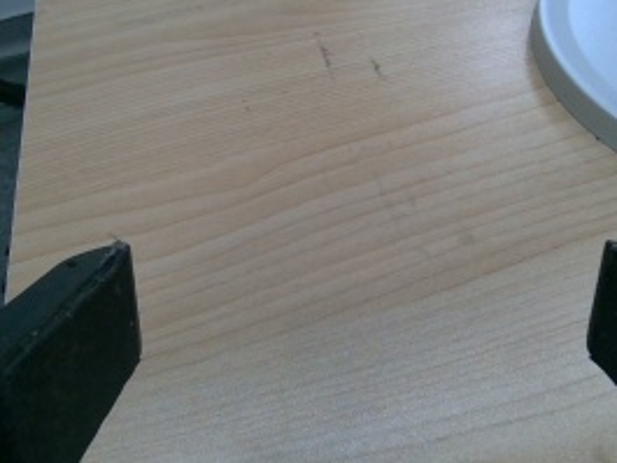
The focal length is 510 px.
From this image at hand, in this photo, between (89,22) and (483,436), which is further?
(89,22)

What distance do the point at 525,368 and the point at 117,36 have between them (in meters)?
0.26

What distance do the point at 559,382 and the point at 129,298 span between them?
125 mm

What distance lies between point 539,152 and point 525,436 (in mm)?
110

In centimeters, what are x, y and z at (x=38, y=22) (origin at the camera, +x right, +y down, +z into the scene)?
(-15.8, -12.3, 29.4)

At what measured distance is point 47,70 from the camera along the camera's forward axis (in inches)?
10.45

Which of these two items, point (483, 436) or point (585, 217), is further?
point (585, 217)

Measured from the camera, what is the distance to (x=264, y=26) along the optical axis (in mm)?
268

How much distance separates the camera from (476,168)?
0.20 m

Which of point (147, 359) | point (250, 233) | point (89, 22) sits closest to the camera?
point (147, 359)

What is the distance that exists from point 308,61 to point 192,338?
5.79 inches

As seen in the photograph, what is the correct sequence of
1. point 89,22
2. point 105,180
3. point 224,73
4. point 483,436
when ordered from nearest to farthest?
point 483,436 → point 105,180 → point 224,73 → point 89,22

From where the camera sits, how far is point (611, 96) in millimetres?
198

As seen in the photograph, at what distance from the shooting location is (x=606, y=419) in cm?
14.1

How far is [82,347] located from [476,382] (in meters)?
0.12

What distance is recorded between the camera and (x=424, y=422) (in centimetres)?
14.7

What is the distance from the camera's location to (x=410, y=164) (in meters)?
0.20

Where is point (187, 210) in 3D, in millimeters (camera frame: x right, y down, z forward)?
(-48, -8, 202)

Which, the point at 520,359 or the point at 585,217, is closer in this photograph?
the point at 520,359

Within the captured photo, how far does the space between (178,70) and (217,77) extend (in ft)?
0.07

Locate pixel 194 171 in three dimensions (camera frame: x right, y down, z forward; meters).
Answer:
(-0.048, -0.026, 0.214)

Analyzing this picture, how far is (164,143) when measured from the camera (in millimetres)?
226

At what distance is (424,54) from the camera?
0.24 metres
